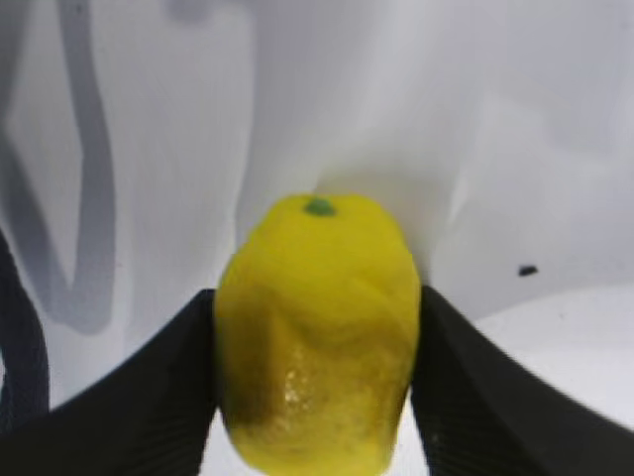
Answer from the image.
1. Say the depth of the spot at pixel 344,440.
Around 0.101 metres.
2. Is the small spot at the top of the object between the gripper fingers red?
No, it's green.
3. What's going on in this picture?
A blurry close-up shows a rounded yellow object, possibly a toy fruit, between two dark gripper fingers over a pale whitish surface.
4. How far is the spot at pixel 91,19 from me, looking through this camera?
Around 0.130 metres.
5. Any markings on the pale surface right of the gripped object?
Yes, there's a small dark mark on it.
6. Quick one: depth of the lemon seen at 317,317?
Around 0.096 metres.
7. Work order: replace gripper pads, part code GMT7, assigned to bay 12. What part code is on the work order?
GMT7
